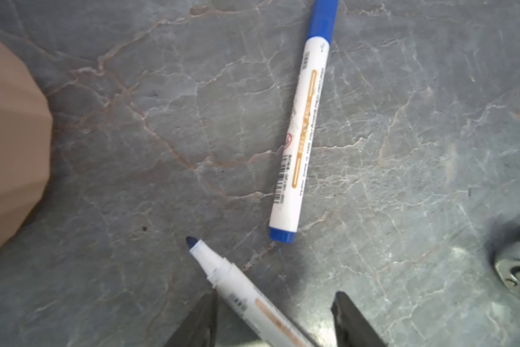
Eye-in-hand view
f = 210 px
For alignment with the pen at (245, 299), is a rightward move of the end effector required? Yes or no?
no
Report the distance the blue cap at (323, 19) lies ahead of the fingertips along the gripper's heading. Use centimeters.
~8.2 centimeters
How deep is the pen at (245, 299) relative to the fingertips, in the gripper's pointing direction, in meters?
~0.005 meters
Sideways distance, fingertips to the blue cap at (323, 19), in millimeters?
right 32 millimeters
